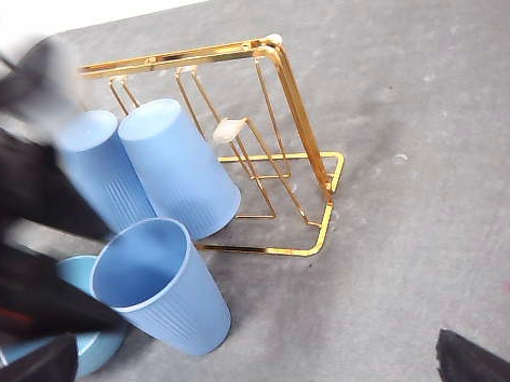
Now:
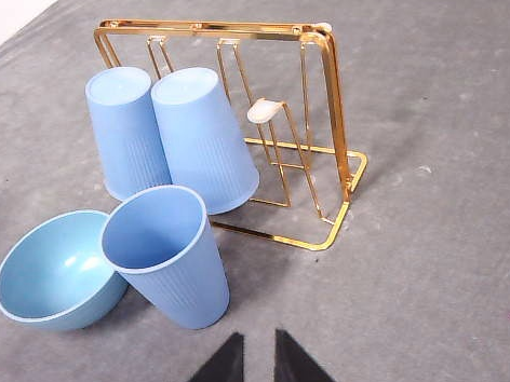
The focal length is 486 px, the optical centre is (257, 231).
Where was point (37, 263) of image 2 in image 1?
hidden
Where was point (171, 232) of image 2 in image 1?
[159, 263]
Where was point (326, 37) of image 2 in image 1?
[276, 48]
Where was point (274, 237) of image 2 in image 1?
[266, 250]
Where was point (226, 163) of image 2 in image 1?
[203, 186]
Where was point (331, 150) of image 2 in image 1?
[305, 155]
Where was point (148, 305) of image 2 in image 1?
[152, 339]
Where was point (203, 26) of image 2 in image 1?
[158, 59]
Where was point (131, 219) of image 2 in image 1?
[118, 258]
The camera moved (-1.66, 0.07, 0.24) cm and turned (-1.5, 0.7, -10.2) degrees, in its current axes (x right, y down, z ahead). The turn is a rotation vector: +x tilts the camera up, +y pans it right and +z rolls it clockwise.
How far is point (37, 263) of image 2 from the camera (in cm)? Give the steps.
In image 1: hidden, so can't triangulate
Depth by eye: about 46.3 cm
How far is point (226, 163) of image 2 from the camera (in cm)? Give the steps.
In image 1: (203, 186)
Lens distortion: small
Corrected for the turn = (203, 186) rotated by (1.5, -0.7, 10.2) degrees = (207, 164)
Shift in x = 207 - 226 = -19 px
Pixels from centre = 207 - 257 = -50 px
Depth = (focal length * move right - pixels from centre * move ahead) / shift = (486 * (-1.66) - (-50) * 0.24) / (-19) = (-806.76 - (-12)) / (-19) = -794.76 / (-19) = 41.8 cm
